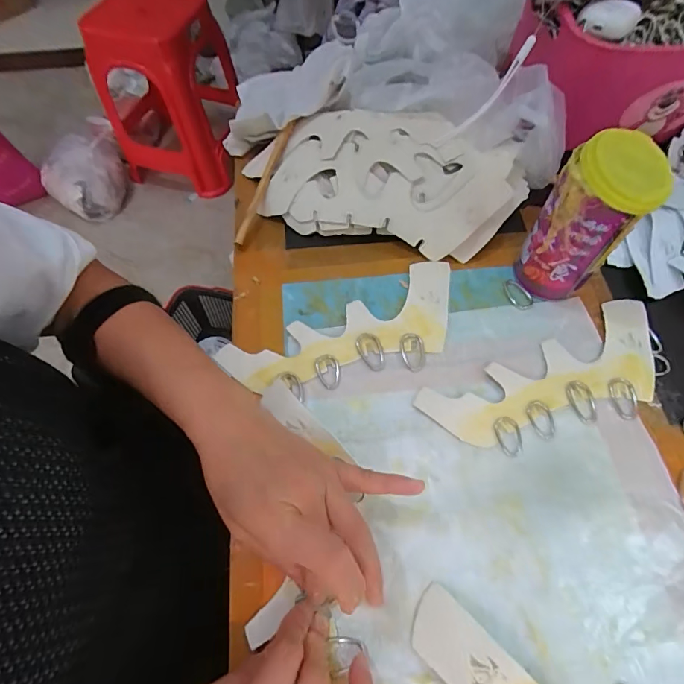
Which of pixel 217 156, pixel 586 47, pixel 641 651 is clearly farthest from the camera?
pixel 217 156

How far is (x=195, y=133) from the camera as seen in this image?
1380 mm

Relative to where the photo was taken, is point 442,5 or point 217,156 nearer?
point 442,5

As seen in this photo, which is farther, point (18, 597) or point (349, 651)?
point (349, 651)

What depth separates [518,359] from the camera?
1.168ft

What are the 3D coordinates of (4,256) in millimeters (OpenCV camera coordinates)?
(-205, -52, 255)

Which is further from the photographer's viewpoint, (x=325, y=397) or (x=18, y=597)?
(x=325, y=397)

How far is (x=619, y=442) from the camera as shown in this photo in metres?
0.324

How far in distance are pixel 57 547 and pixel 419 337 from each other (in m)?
0.288

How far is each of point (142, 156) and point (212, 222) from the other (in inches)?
13.02

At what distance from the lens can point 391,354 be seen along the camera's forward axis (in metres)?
0.362

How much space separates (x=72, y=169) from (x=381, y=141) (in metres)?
1.362

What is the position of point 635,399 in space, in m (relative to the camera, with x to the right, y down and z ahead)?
(0.238, 0.047, 0.340)

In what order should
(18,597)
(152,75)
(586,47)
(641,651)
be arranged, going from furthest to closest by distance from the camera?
(152,75), (586,47), (641,651), (18,597)

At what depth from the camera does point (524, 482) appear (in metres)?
0.308

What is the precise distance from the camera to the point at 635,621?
267mm

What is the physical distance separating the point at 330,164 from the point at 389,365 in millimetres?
220

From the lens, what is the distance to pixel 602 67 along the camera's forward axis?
400 mm

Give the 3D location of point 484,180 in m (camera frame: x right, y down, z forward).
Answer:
(0.134, -0.151, 0.392)

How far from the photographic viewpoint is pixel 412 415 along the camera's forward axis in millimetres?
332

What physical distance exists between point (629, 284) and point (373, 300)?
248mm

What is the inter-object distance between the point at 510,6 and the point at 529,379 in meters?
0.590

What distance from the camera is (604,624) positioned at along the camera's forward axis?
266mm
